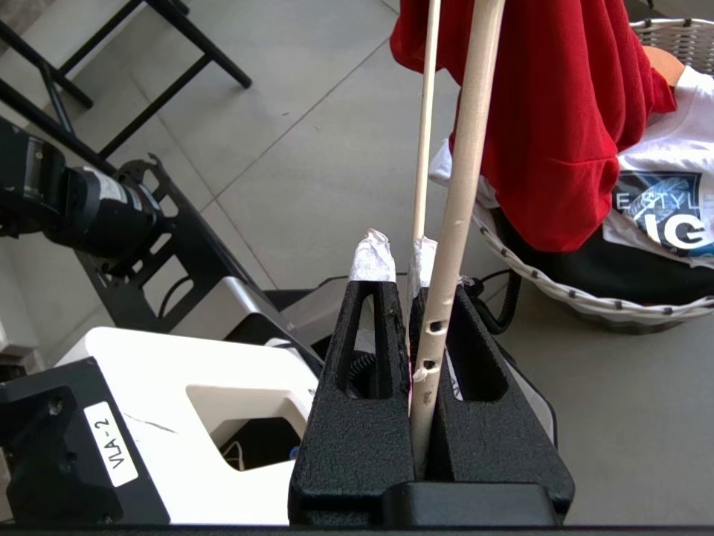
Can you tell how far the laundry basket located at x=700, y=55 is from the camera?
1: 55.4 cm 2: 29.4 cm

1

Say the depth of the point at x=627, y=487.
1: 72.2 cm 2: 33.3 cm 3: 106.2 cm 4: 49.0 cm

1

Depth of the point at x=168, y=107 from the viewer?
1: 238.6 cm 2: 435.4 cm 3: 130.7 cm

3

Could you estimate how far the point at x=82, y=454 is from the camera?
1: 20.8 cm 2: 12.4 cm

1

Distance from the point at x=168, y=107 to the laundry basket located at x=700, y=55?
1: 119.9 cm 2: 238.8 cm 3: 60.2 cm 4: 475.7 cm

1

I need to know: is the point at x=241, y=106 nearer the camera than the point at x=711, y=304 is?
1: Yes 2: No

2

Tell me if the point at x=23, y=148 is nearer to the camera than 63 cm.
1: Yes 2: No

1

